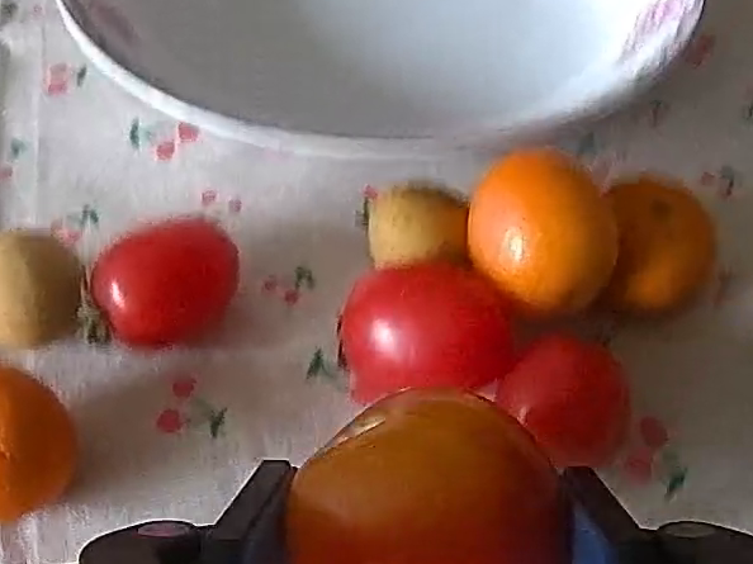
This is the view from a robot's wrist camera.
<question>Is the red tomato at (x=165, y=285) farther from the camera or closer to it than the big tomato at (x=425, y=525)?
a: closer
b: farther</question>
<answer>b: farther</answer>
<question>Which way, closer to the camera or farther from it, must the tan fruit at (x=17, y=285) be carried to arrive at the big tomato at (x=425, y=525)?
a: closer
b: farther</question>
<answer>a: closer</answer>
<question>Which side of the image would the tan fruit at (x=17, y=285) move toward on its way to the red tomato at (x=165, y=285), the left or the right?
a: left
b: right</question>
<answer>b: right</answer>
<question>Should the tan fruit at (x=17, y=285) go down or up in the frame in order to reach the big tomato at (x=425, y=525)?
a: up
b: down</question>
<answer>b: down</answer>
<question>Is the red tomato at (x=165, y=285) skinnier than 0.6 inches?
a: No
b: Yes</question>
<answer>a: No</answer>
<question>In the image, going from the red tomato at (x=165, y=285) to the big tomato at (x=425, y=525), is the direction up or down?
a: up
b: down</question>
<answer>b: down</answer>
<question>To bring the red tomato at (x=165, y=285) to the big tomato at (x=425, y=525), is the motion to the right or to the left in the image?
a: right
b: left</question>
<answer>a: right</answer>
